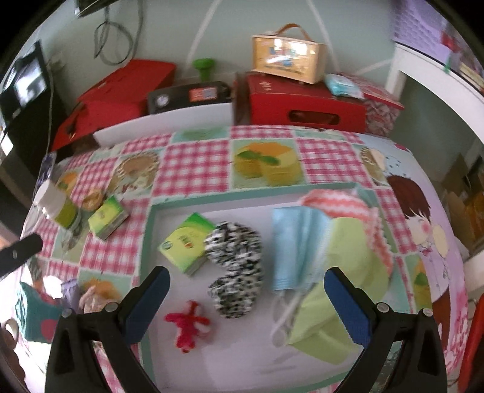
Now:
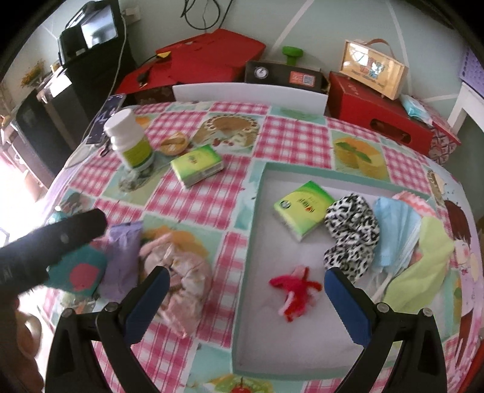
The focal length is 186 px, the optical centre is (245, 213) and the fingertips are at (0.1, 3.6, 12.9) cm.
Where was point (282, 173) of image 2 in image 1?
[173, 209]
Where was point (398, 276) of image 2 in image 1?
[307, 295]
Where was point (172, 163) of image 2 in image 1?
[89, 221]
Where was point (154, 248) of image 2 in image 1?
[86, 299]
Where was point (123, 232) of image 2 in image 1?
[67, 289]
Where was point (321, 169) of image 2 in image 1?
[212, 194]
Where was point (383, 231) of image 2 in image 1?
[277, 249]
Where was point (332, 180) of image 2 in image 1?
[225, 202]
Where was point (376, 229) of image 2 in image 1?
[253, 255]
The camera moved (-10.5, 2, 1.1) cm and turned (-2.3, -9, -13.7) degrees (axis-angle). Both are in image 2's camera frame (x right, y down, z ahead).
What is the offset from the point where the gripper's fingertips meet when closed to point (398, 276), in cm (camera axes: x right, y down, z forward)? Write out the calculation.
Match in image 1: (307, 295)
Lens distortion: too large to triangulate
Estimated depth ~ 14.7 cm
Right of the camera ~ 17.1 cm
Down from the camera ~ 7.1 cm
From the fingertips = (right, down, depth) - fingertips = (17.1, 7.1, 14.7) - (0.1, 3.6, 12.9) = (17.0, 3.5, 1.8) cm
Between the fingers? no
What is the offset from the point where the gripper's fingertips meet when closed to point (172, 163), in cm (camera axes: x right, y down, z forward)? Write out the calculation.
Match in image 1: (89, 221)
Lens distortion: too large to triangulate
Estimated depth ~ 24.7 cm
Right of the camera ~ -10.5 cm
Down from the camera ~ -7.2 cm
From the fingertips = (right, down, depth) - fingertips = (-10.5, -7.2, 24.7) - (0.1, 3.6, 12.9) = (-10.6, -10.8, 11.8) cm
Between the fingers? no
